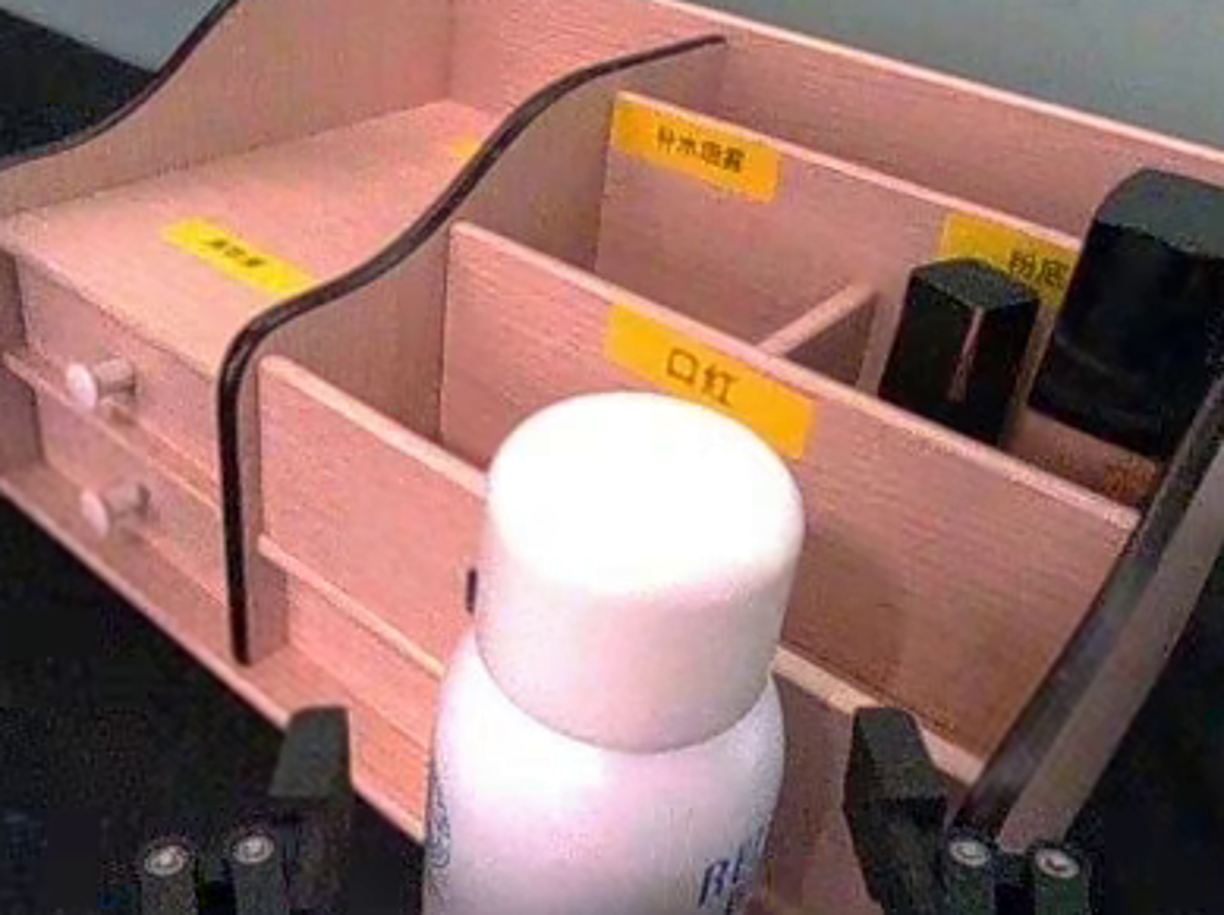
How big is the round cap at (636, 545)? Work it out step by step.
Actual span ≈ 4.0 cm
Opposite edges: (597, 744), (667, 396)
Span in the image = √((667 − 597)² + (744 − 396)²) = 355 px
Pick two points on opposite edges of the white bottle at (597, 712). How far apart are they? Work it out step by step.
Actual span ≈ 4.0 cm
Opposite edges: (443, 699), (778, 728)
Span in the image = √((778 − 443)² + (728 − 699)²) = 336 px
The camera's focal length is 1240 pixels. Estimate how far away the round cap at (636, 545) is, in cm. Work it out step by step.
Distance = focal length × actual span / span in the image = 1240 × 4.0 / 355 = 14.0 cm
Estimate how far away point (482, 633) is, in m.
0.142
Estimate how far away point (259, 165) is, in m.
0.372
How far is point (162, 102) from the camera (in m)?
0.350
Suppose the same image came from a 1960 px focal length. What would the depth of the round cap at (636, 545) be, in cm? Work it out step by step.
Distance = focal length × actual span / span in the image = 1960 × 4.0 / 355 = 22.1 cm
